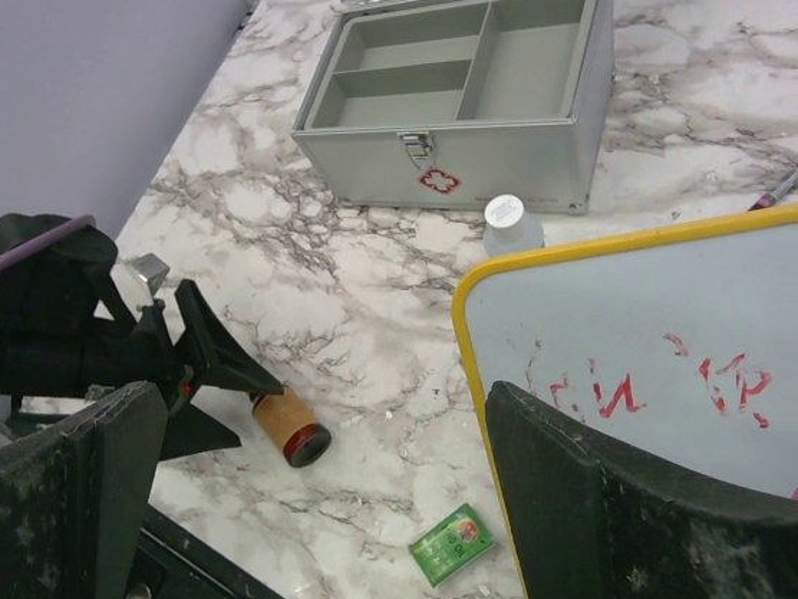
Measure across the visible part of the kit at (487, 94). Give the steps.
Real size ≈ 27.3 cm
Opposite edges: (307, 94), (609, 94)
Apparent size = 609 − 307 = 302 px
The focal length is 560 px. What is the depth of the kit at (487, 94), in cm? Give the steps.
Distance from the camera = focal length × real size ÷ apparent size = 560 × 27.3 ÷ 302 = 50.6 cm
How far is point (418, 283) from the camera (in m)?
0.539
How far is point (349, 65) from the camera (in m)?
0.563
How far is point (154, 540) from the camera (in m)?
0.553
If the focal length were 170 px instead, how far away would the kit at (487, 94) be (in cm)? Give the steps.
Distance from the camera = focal length × real size ÷ apparent size = 170 × 27.3 ÷ 302 = 15.4 cm
